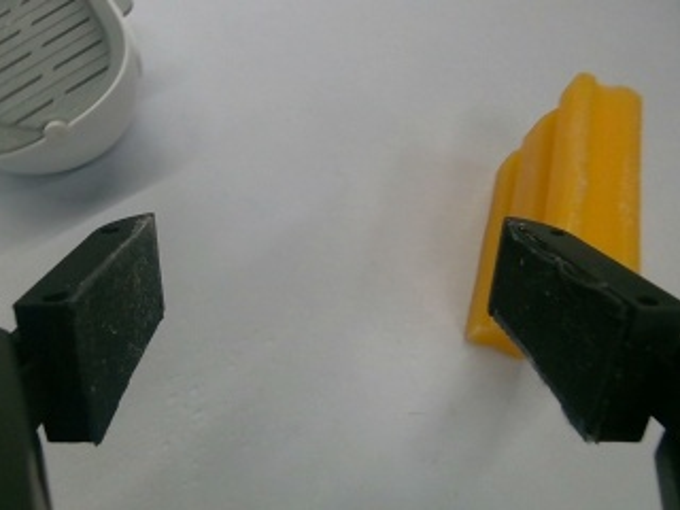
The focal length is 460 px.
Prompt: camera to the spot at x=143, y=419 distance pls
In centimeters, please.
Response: 17.5 centimeters

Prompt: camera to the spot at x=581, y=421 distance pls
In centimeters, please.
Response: 8.3 centimeters

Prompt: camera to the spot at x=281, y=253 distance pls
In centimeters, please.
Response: 21.9 centimeters

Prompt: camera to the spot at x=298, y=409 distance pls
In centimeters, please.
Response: 18.9 centimeters

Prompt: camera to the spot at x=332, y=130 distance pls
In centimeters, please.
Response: 25.8 centimeters

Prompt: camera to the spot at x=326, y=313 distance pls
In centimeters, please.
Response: 21.0 centimeters

